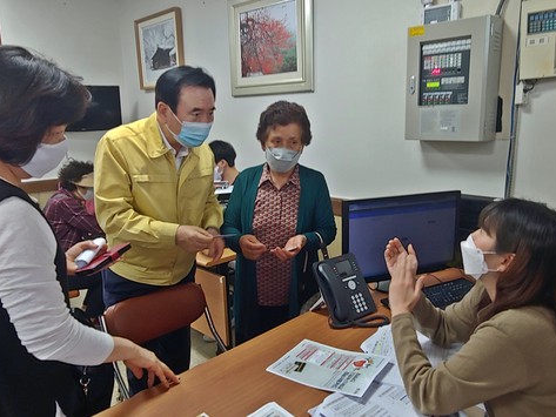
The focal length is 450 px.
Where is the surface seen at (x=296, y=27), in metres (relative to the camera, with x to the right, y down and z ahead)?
(0.12, -1.13, 2.79)

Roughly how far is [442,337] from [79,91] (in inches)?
47.5

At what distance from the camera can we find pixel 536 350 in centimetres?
95

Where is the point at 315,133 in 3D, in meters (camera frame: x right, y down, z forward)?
(0.24, -0.47, 2.82)

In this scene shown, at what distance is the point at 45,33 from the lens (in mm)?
3859

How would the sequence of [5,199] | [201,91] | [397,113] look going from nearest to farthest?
[5,199] → [201,91] → [397,113]

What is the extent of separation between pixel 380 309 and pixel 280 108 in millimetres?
867

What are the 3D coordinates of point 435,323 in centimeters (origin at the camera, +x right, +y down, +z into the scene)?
(48, 35, 137)

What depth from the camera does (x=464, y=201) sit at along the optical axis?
203 centimetres

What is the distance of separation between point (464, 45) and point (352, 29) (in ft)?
2.38

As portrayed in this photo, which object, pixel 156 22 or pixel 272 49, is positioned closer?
pixel 272 49

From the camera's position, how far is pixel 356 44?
2519mm

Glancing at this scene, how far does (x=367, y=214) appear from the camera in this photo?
1700 millimetres

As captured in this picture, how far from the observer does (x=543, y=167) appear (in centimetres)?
199

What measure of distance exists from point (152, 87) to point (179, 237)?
286cm

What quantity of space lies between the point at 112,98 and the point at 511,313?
13.3 ft

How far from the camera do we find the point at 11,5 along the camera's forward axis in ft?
12.0

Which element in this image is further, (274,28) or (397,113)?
(274,28)

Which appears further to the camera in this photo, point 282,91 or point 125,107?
point 125,107

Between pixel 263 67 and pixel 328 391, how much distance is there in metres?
2.39

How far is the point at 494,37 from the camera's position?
6.40ft

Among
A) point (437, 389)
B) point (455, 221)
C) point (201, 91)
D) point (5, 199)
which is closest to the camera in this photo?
point (5, 199)

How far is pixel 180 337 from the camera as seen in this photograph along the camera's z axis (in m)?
1.75
